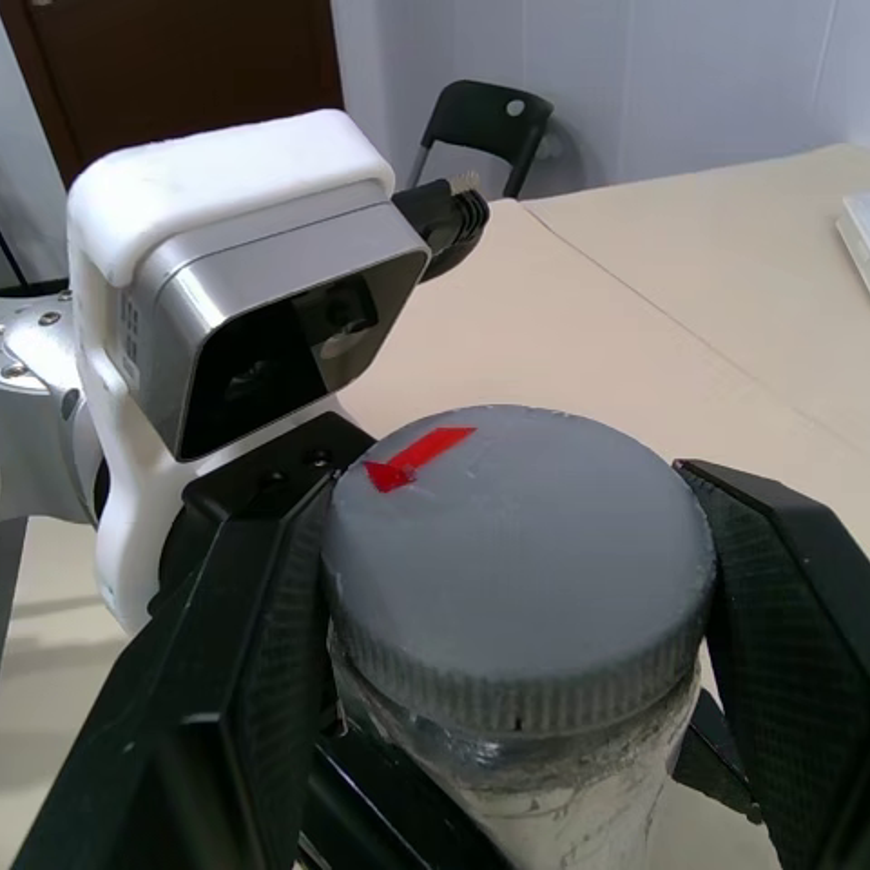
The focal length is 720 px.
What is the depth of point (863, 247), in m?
0.491
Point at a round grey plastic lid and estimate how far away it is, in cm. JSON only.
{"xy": [519, 589], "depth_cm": 7.7}
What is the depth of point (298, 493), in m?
0.088
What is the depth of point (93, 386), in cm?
11.9
